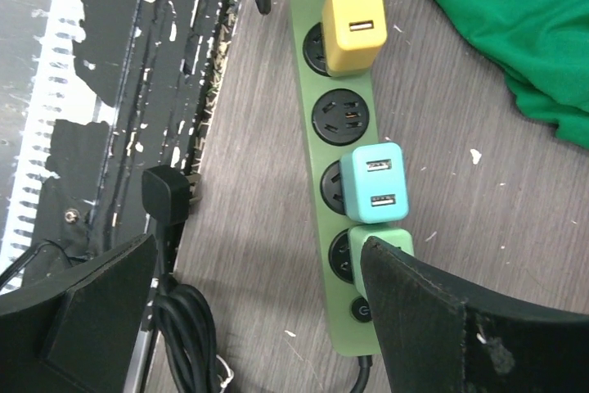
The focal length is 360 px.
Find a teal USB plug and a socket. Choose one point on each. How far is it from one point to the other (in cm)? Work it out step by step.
Teal USB plug: at (371, 167), depth: about 17.9 cm
Socket: at (339, 110), depth: about 22.4 cm
Offset across the image: about 4.1 cm
Depth offset = 22.4 - 17.9 = 4.5 cm
Distance = sqrt(offset across the image^2 + depth offset^2) = sqrt(4.1^2 + 4.5^2) = 6.1 cm
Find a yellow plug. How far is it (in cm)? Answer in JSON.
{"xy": [354, 26], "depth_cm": 17.9}
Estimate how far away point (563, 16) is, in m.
0.21
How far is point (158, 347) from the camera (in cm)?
26.9
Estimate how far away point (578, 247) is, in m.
0.25
